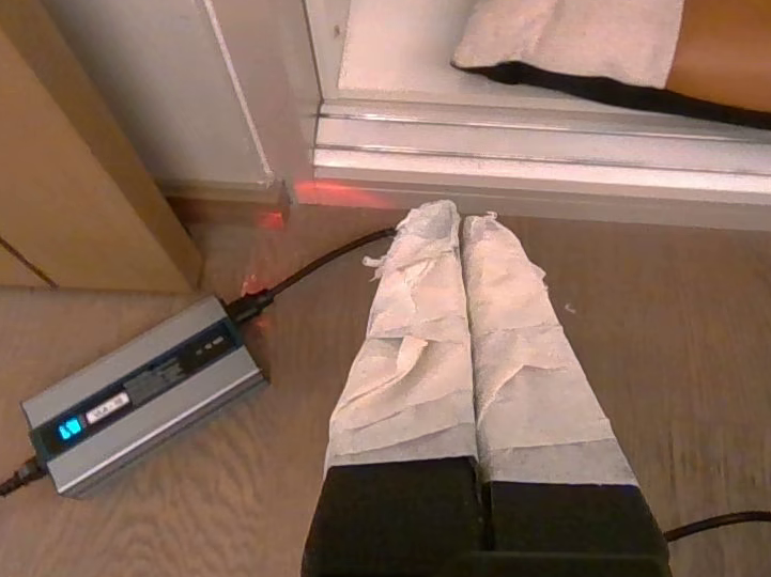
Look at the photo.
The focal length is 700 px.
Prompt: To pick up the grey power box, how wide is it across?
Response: 10.2 centimeters.

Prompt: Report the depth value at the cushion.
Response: 66.3 centimeters.

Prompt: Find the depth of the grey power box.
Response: 67.2 centimeters.

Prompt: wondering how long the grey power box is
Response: 21.1 centimeters.

